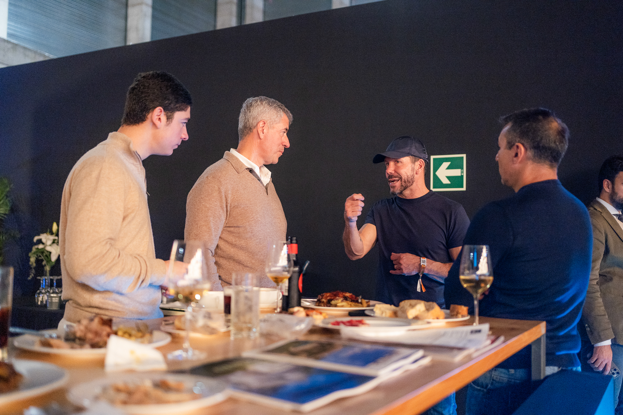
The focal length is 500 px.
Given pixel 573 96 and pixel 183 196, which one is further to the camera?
pixel 183 196

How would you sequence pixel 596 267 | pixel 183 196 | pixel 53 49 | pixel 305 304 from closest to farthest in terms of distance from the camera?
pixel 305 304 < pixel 596 267 < pixel 183 196 < pixel 53 49

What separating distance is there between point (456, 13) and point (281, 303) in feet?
9.12

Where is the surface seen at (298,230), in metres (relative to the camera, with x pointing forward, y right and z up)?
(4.10, -0.11, -0.19)

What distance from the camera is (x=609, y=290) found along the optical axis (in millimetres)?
2975

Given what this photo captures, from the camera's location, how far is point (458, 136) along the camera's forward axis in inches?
138

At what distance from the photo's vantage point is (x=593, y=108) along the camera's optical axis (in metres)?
3.08

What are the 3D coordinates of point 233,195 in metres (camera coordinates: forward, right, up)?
(2.46, -0.38, 0.06)

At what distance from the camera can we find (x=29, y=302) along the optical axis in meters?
4.95

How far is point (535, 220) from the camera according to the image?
1615 millimetres

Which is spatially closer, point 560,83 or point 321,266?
point 560,83

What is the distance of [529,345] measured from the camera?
1674 mm

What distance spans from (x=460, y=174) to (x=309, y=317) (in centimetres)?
245

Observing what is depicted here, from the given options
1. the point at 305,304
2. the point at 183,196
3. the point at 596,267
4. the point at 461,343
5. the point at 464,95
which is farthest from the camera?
the point at 183,196

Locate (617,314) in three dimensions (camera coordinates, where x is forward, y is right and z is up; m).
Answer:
(2.95, 1.79, -0.63)

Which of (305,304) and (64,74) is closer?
(305,304)

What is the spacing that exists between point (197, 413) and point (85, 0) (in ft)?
22.4

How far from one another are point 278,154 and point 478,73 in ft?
5.38

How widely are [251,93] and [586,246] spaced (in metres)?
3.29

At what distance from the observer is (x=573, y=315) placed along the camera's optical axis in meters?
1.69

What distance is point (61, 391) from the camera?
0.78m

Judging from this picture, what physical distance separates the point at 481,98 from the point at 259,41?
2005 mm

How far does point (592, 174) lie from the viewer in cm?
308
